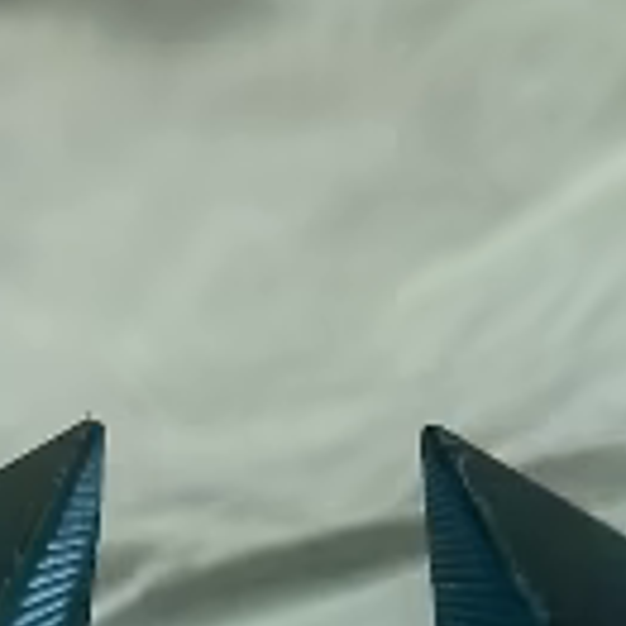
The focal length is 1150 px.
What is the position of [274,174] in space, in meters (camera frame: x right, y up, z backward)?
(-0.008, 0.027, -0.226)

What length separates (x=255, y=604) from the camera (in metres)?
0.343

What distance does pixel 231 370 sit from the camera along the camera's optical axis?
26.5 centimetres

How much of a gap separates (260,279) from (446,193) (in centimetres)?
4.4

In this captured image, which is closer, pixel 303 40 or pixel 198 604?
pixel 303 40

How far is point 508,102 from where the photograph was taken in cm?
23.5

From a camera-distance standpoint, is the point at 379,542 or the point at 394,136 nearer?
the point at 394,136

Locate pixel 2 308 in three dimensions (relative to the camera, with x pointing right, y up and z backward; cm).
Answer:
(-6.1, 0.1, -22.5)

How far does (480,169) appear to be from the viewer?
24.7 centimetres

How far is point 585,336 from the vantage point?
0.308m

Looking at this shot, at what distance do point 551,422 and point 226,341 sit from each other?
0.118m

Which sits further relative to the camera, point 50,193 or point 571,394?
point 571,394

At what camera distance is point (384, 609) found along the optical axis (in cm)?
37.4

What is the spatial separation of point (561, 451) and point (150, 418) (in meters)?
0.138

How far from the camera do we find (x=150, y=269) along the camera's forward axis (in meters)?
0.233

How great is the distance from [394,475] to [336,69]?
5.63 inches

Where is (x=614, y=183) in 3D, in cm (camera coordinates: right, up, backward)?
(7.0, 3.0, -26.7)

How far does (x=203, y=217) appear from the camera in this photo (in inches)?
8.95

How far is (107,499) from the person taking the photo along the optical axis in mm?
282

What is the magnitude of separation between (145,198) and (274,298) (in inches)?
1.80

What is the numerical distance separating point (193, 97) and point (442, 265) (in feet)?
0.276
